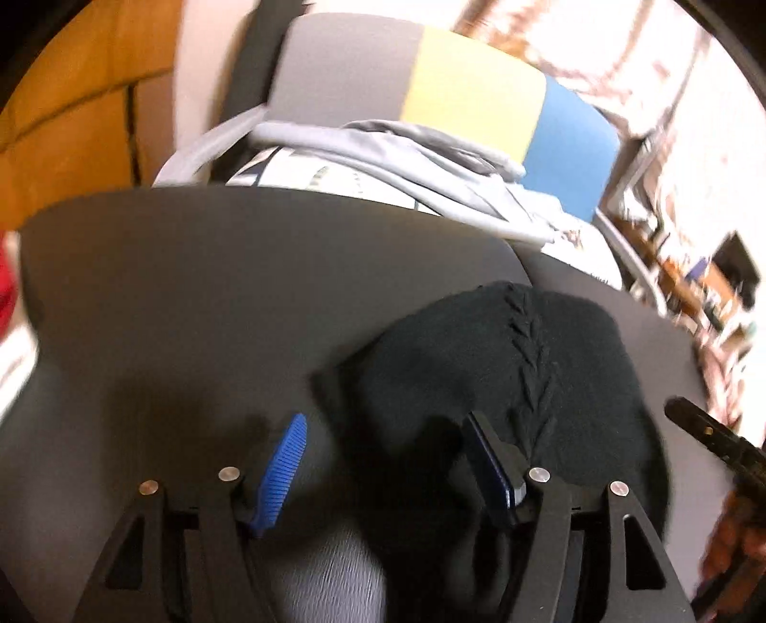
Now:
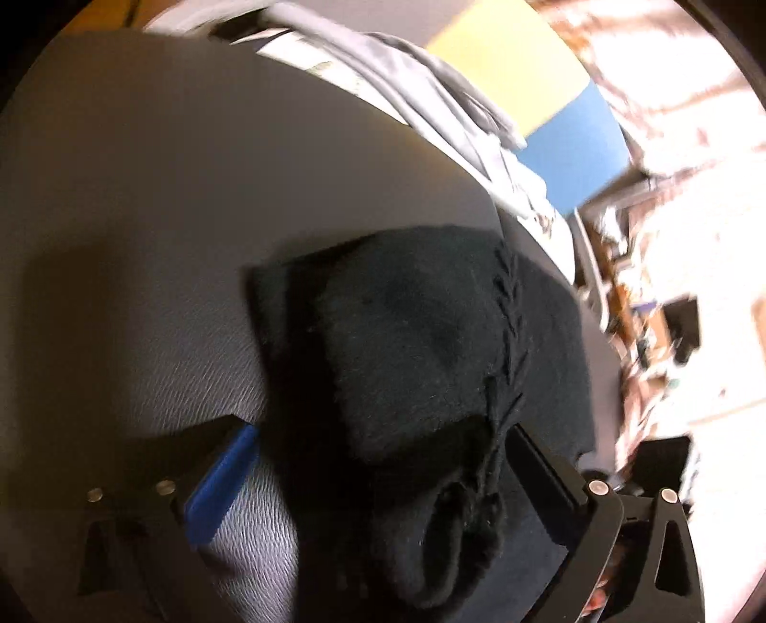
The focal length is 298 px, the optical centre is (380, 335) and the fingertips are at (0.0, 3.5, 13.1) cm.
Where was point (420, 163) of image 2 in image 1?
[431, 237]
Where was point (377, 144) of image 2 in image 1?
[388, 236]
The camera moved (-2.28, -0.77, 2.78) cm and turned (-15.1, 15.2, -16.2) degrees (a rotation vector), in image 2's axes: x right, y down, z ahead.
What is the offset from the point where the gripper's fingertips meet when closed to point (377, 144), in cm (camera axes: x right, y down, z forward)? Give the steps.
In image 1: (388, 236)
Lens distortion: too large to triangulate
Depth by eye: about 22.2 cm
Right of the camera: about -0.3 cm
Down from the camera: about -16.7 cm
From the fingertips = (right, down, depth) - fingertips = (-0.3, -16.7, 22.2) - (0.0, 3.5, 13.1) = (-0.3, -20.2, 9.1) cm
Between the fingers? no
